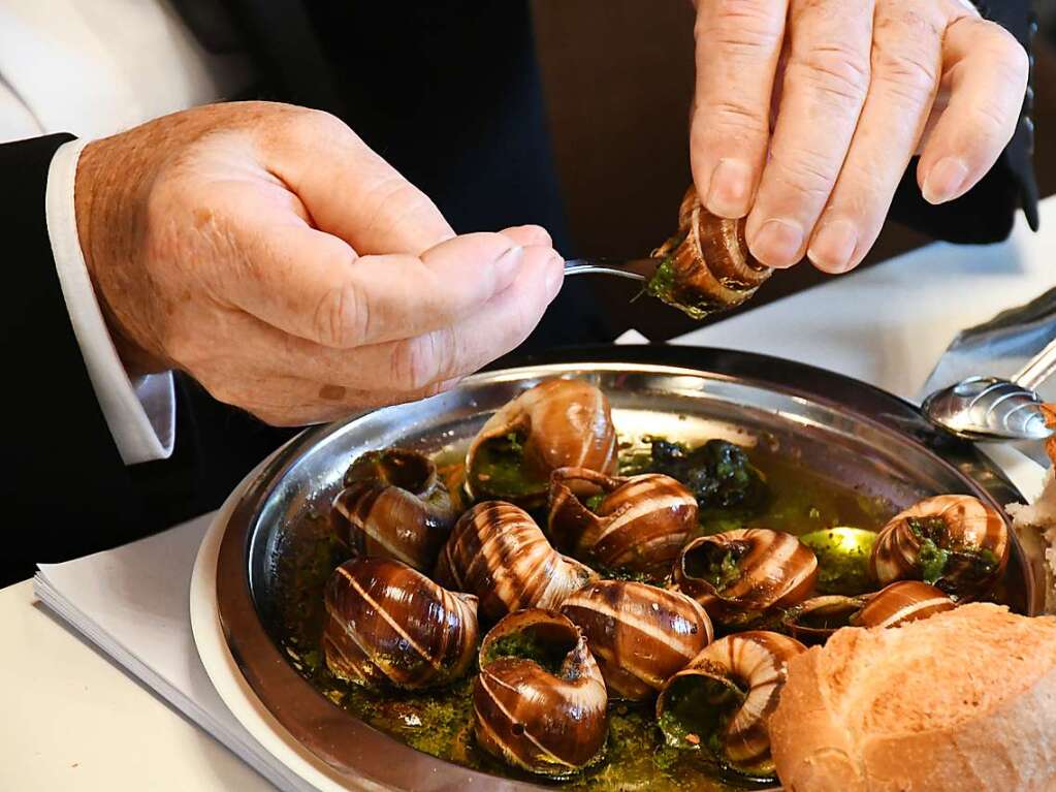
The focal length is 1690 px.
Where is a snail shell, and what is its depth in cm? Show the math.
Pixel: (866, 610)
Opposite edges: (784, 623), (955, 602)
Apparent size = √((955 − 784)² + (623 − 602)²) = 172 px
Real size ≈ 3.8 cm
Distance from the camera = focal length × real size / apparent size = 1690 × 3.8 / 172 = 37.3 cm
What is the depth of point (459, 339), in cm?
36.4
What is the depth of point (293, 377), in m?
0.376
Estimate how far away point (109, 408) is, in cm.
42.6
